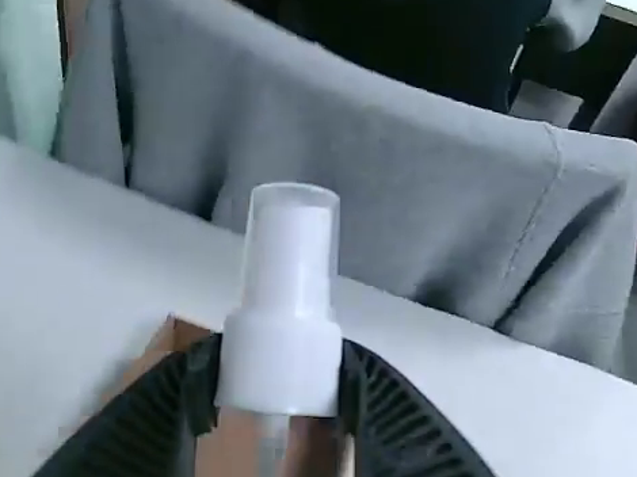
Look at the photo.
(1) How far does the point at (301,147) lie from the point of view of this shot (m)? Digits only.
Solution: 0.492
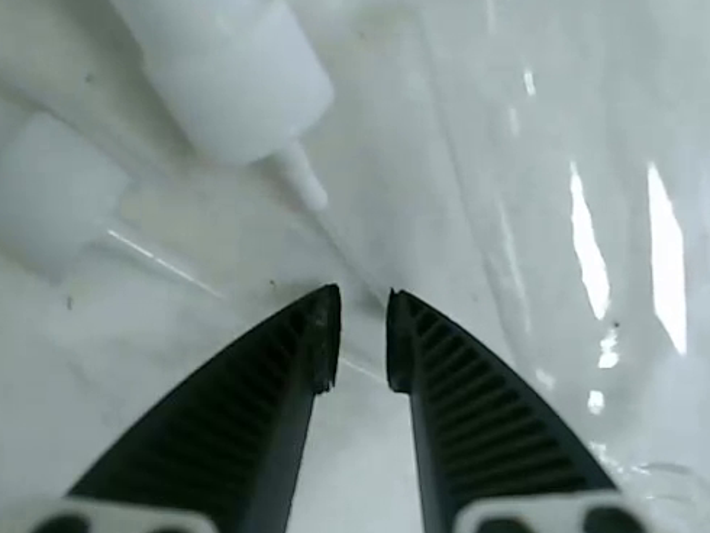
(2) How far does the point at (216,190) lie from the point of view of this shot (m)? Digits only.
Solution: 0.129
